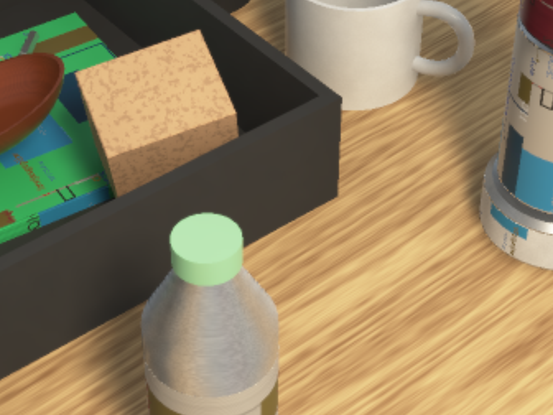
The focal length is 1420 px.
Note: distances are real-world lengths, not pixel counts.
* **measured distance pixel (389, 15) to pixel (148, 340):** 13.1 in
* **camera range to pixel (148, 340):** 24.0 in
* **3D dist pixel (78, 7) to pixel (214, 203):** 10.8 in
